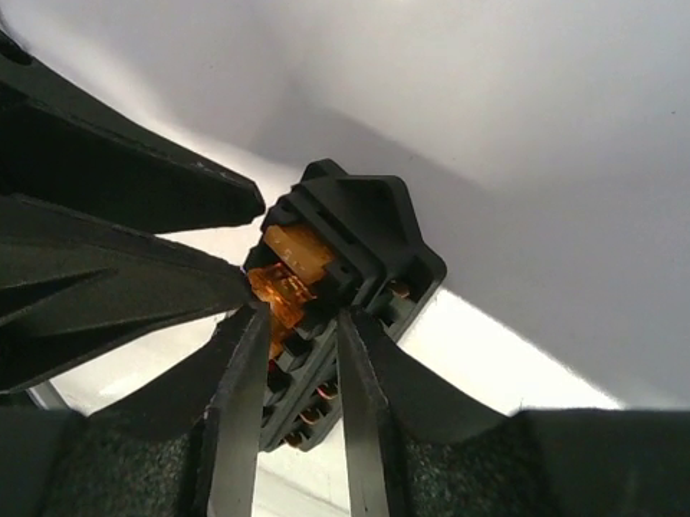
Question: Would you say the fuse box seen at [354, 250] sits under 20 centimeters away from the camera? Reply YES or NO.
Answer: YES

